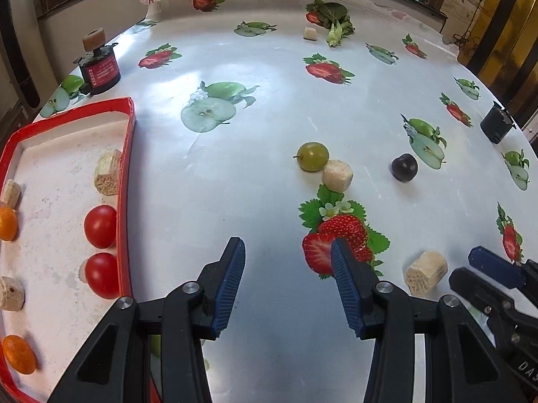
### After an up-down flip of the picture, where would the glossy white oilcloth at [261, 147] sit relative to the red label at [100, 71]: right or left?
right

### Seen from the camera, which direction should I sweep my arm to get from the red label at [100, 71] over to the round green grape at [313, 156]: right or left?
right

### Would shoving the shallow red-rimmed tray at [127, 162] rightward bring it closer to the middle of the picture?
yes

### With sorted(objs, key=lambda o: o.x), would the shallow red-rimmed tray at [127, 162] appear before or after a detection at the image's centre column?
before

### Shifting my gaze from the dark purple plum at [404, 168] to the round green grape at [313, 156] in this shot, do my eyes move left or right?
left

